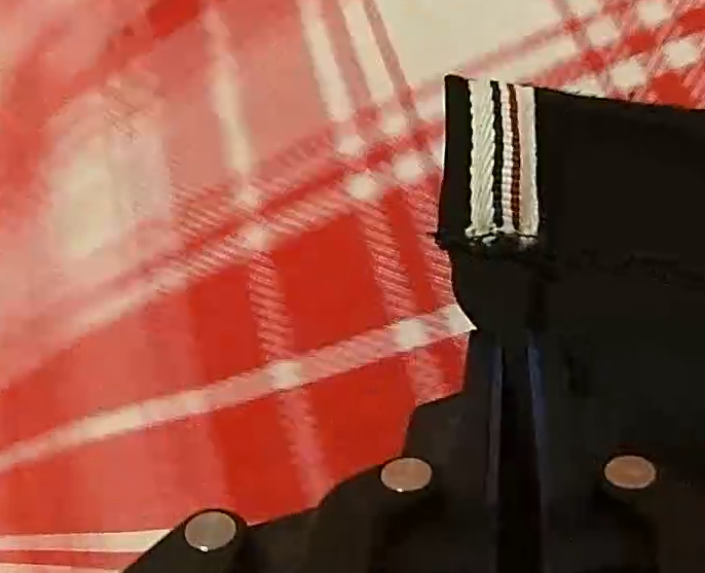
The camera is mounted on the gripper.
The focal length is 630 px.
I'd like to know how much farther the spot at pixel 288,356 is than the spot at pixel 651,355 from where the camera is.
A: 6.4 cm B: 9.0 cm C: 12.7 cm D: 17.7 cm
A
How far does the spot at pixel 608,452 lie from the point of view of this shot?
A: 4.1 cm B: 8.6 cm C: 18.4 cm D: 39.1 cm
B
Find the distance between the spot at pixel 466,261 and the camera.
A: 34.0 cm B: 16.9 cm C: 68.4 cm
B
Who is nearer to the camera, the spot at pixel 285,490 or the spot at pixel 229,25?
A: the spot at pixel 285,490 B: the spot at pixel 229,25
A
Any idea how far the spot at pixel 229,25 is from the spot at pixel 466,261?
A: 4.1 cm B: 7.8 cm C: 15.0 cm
C
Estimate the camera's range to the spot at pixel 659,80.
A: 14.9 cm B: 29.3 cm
A
